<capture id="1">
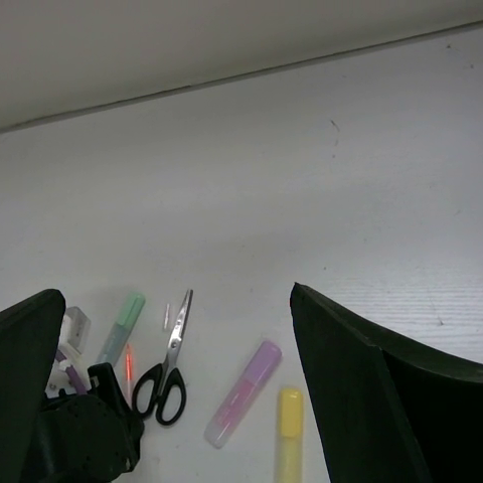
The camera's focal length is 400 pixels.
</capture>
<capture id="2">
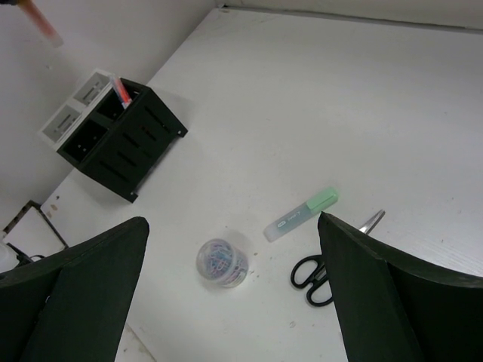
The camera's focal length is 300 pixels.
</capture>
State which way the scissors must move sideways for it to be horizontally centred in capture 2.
left
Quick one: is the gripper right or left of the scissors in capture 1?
right
